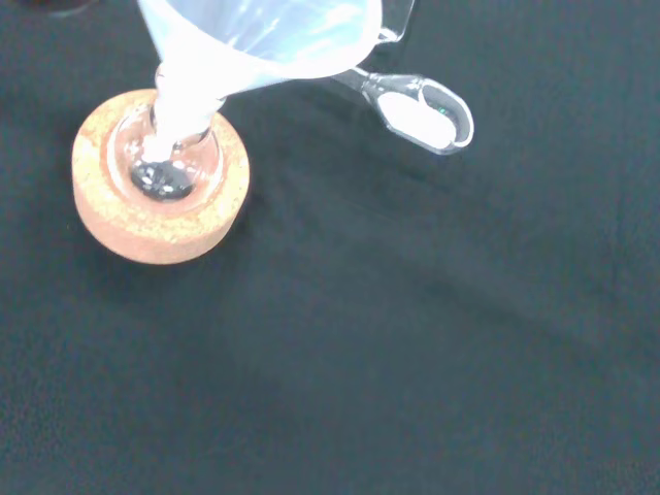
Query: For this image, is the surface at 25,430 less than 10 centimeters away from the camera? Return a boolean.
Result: False
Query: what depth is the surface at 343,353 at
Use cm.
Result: About 31.8 centimeters.
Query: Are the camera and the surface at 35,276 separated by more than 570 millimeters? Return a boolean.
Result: False
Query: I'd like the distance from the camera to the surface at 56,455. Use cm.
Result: About 26.0 centimeters.
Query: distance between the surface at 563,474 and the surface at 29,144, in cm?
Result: About 31.7 centimeters.
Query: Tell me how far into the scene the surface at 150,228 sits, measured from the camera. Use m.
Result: About 0.277 meters.
